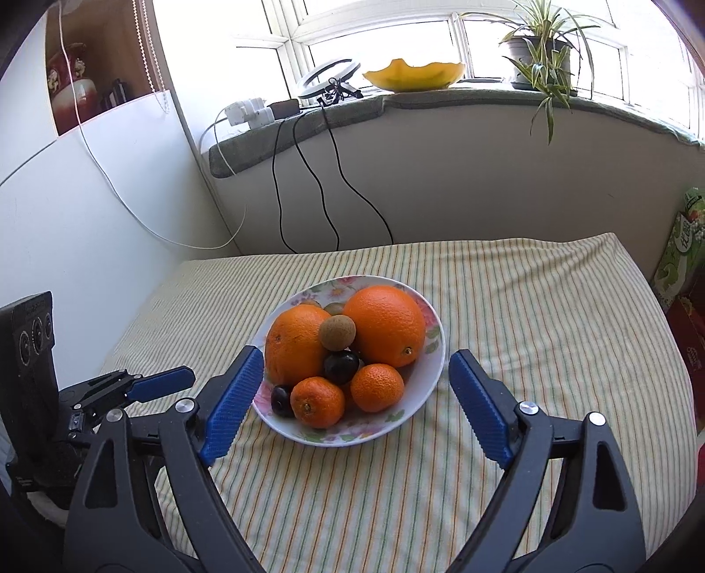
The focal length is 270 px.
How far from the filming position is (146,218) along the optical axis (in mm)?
433

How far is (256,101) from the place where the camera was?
466mm

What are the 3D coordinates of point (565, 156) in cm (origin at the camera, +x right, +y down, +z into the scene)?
(38.3, -22.2, 34.1)

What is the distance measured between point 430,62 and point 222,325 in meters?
0.508

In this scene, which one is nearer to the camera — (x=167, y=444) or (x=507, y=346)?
(x=167, y=444)

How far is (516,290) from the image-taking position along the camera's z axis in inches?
10.30

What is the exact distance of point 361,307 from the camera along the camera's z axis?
206 mm

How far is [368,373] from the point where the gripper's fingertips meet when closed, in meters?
0.056

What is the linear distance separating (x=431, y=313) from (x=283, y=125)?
43.6 centimetres

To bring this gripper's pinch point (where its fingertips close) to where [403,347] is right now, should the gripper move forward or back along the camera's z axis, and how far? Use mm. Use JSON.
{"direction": "forward", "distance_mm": 60}

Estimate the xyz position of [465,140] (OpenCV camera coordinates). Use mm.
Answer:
(189, -236, 391)

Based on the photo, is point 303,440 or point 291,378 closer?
point 303,440

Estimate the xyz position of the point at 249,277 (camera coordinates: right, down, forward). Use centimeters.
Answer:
(-16.2, -0.3, 39.9)

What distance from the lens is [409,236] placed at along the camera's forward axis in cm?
54.9

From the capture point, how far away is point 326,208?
20.90 inches

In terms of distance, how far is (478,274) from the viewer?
294 millimetres

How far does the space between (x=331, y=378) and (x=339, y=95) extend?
615 mm

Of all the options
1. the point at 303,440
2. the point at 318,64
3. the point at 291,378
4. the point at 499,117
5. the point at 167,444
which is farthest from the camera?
the point at 318,64

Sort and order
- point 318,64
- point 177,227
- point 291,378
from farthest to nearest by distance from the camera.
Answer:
point 318,64 → point 177,227 → point 291,378

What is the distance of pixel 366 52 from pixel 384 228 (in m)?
0.951

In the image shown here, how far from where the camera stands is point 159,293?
447mm

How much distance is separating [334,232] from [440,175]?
0.245 metres

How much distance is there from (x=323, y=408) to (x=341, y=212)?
427 millimetres

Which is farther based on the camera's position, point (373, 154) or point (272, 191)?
point (272, 191)

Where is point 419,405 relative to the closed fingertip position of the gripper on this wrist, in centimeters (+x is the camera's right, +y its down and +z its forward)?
(4.4, 5.1, 4.1)

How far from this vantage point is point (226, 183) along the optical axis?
56.0 centimetres

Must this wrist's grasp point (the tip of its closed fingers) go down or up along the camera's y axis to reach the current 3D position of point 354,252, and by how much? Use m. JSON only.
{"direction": "up", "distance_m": 0.074}
